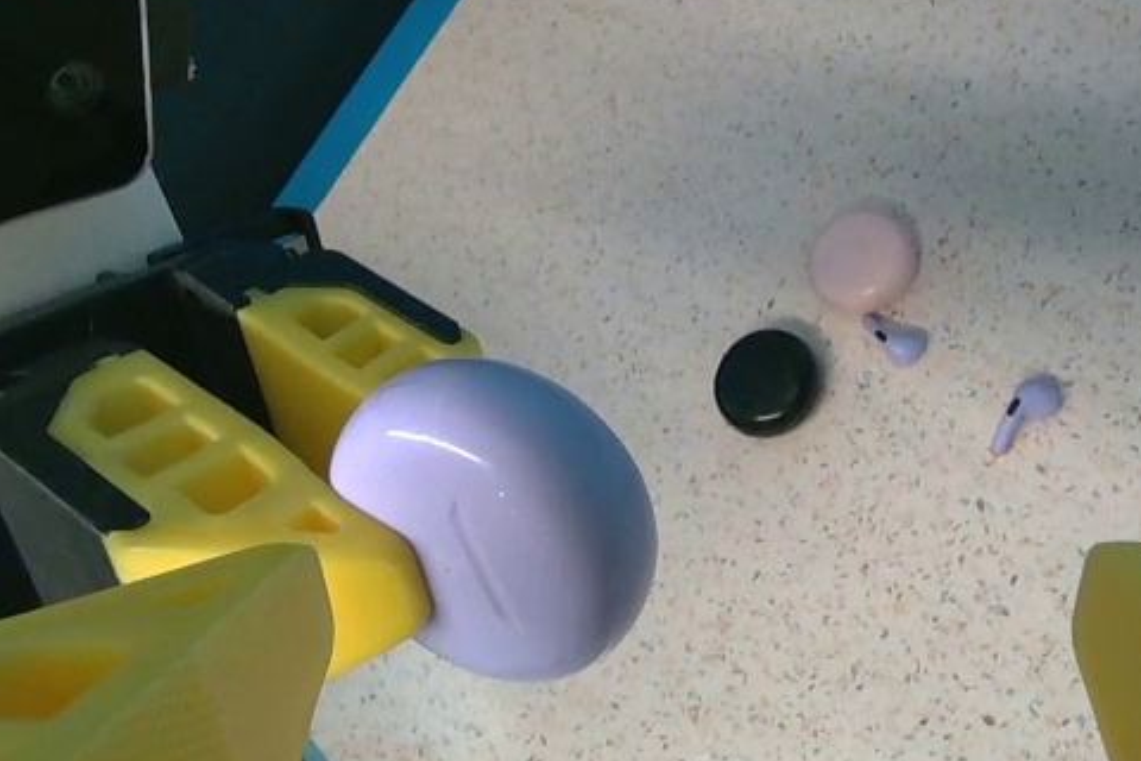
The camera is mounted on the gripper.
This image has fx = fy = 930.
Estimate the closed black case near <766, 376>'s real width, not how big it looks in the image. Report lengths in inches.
About 1.9 inches.
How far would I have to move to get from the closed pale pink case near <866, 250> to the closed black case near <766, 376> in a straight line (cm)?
approx 7.1 centimeters
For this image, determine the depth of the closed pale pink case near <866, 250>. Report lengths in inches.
Maybe 16.2 inches.
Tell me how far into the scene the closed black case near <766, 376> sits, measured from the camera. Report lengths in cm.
40.8 centimeters from the camera.
